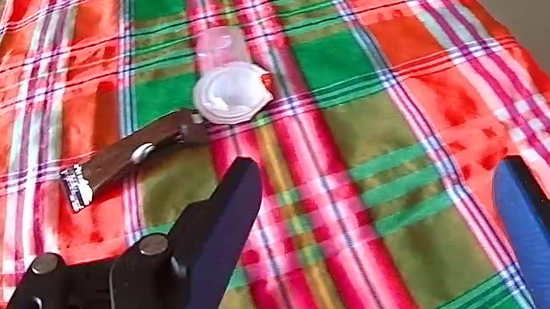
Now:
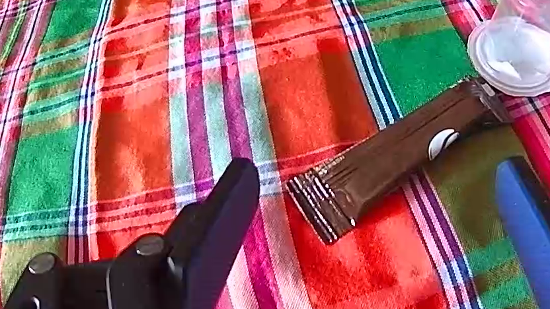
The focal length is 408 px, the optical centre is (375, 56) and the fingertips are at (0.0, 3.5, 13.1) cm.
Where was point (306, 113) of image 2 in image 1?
[81, 131]
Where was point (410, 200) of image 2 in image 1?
[124, 190]
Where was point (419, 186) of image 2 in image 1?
[132, 181]
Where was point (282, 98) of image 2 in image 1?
[71, 121]
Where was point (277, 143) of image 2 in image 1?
[62, 149]
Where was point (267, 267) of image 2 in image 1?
[42, 223]
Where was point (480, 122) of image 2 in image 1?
[173, 140]
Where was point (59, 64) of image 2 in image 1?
out of view
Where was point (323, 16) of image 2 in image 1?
[110, 65]
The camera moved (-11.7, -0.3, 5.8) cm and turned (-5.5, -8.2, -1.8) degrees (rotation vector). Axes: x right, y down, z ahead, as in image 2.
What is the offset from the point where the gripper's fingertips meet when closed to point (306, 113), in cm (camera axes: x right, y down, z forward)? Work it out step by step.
In image 1: (81, 131)
Lens distortion: too large to triangulate
Estimated depth: about 15.8 cm
Right of the camera = (x - centre x) * depth / focal length = (306 - 375) * 15.8 / 408 = -2.7 cm
Down from the camera = (y - centre y) * depth / focal length = (113 - 56) * 15.8 / 408 = 2.2 cm
From the fingertips = (right, down, depth) - fingertips = (-2.7, 2.2, 15.8) - (0.0, 3.5, 13.1) = (-2.7, -1.3, 2.7) cm
Would the fingertips close on that exact spot? no
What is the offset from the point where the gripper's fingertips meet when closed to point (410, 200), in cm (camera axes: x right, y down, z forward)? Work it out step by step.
In image 1: (124, 190)
Lens distortion: too large to triangulate
Estimated depth: about 13.6 cm
Right of the camera: about 1.2 cm
Down from the camera: about 5.0 cm
From the fingertips = (right, down, depth) - fingertips = (1.2, 5.0, 13.6) - (0.0, 3.5, 13.1) = (1.2, 1.5, 0.5) cm
Would the fingertips close on that exact spot? maybe
